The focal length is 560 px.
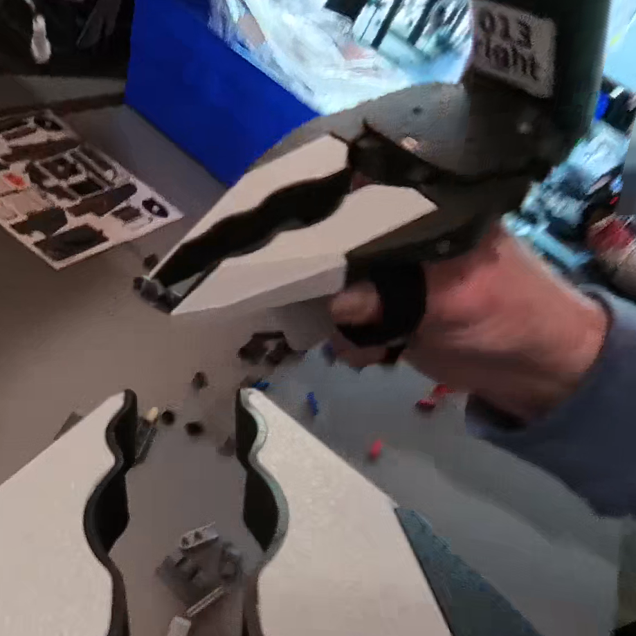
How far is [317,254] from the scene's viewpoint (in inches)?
8.40

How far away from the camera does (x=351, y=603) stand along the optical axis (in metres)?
0.072

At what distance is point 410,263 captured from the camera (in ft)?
0.758

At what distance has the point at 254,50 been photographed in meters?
0.541

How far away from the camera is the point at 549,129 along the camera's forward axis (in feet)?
0.847

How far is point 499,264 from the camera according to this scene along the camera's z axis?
269 mm

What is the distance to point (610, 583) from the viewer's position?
0.407m
